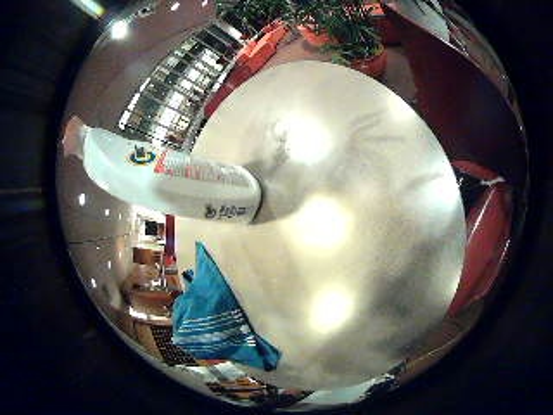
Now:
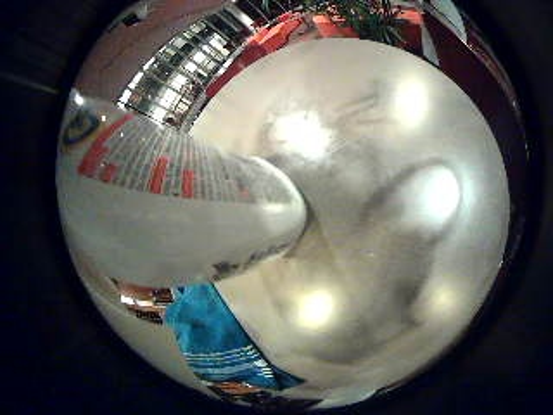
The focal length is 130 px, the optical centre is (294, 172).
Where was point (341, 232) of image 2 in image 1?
[277, 204]
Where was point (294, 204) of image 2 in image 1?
[250, 189]
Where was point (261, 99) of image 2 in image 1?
[242, 123]
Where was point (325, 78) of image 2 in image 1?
[278, 104]
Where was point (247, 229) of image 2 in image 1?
[218, 194]
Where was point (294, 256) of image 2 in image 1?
[256, 224]
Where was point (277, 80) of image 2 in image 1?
[252, 106]
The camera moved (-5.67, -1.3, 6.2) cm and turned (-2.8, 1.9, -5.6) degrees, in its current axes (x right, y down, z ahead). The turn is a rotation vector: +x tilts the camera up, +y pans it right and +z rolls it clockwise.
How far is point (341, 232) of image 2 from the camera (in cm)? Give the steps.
Match in image 1: (277, 204)
Lens distortion: too large to triangulate
Depth by eye ~ 7.7 cm
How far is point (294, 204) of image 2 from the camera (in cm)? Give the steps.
Match in image 1: (250, 189)
Lens distortion: small
With the camera's turn undone = (250, 189) rotated by (2.8, -1.9, 5.6) degrees = (244, 178)
Shift in x = 244 - 294 = -50 px
Pixels from centre = 244 - 294 = -50 px
Depth = (focal length * move right - pixels from centre * move ahead) / shift = (130 * (-5.67) - (-50) * 6.2) / (-50) = (-737.1 - (-310)) / (-50) = -427.1 / (-50) = 8.5 cm
